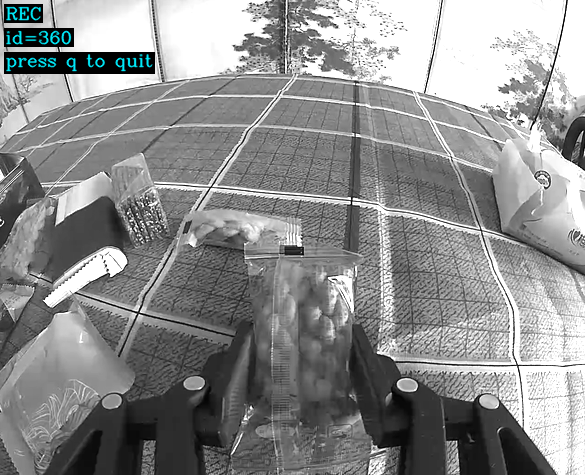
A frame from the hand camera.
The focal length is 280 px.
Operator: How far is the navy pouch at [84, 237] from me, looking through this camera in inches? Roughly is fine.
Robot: 6 inches
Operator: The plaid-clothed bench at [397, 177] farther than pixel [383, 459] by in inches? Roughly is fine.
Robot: 5 inches
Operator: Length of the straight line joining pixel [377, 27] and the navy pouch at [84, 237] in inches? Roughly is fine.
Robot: 37 inches
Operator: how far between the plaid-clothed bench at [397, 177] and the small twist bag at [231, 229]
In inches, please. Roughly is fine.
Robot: 6 inches
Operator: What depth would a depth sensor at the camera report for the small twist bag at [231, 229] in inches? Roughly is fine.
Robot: 6 inches
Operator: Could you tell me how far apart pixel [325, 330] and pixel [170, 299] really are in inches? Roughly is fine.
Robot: 3 inches
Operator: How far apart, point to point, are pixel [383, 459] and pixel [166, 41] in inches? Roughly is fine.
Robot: 46 inches
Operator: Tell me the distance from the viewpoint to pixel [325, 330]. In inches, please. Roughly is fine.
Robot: 4 inches
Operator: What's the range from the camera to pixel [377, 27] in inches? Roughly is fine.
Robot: 27 inches
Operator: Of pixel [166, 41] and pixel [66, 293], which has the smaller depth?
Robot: pixel [66, 293]
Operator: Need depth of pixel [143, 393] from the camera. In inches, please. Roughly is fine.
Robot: 4 inches
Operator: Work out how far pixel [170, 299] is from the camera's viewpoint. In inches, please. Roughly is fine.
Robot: 5 inches
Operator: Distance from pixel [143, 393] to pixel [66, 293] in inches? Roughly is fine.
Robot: 3 inches
